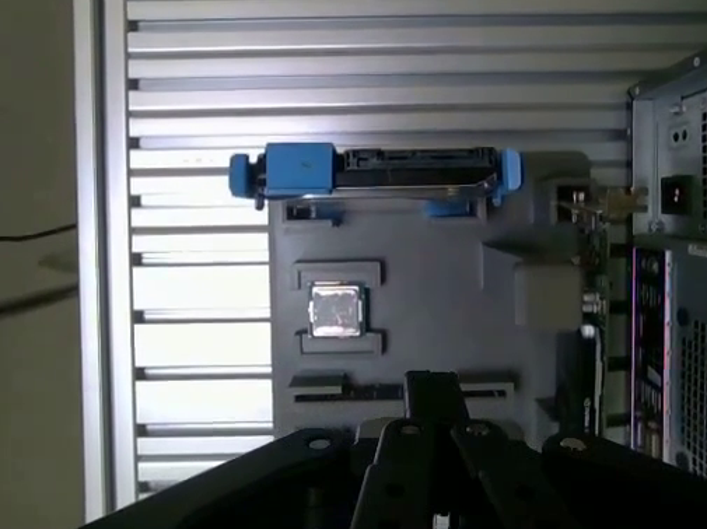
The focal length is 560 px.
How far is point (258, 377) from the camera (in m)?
0.38
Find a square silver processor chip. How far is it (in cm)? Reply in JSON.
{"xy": [338, 302], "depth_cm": 35.8}
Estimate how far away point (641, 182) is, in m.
0.37
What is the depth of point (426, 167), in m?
0.22
